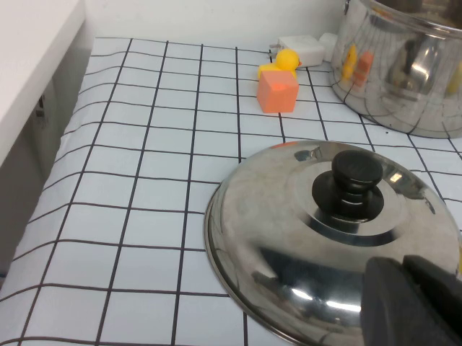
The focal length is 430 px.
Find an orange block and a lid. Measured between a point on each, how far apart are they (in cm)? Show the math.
Orange block: at (278, 86), depth: about 48.2 cm
Lid: at (297, 221), depth: about 31.0 cm
Difference across the image: about 13.3 cm
Depth difference = 48.2 - 31.0 = 17.2 cm
Distance = sqrt(difference across the image^2 + depth difference^2) = sqrt(13.3^2 + 17.2^2) = 21.7 cm
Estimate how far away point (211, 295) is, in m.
0.308
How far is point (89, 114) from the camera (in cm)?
46.8
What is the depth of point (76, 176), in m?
0.391
